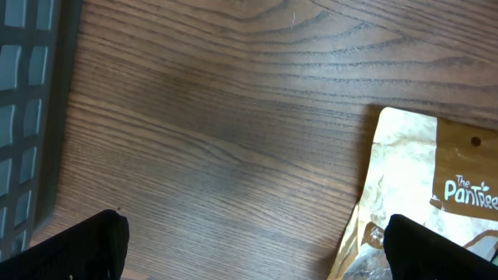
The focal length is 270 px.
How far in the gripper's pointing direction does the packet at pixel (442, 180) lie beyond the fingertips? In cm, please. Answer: ~8.5 centimeters
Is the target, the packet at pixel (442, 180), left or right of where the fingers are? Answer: right
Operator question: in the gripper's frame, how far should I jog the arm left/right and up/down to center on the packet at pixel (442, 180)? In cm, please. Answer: 13.4 centimeters right and 4.4 centimeters down
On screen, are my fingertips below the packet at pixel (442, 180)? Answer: yes
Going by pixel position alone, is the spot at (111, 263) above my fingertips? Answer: no
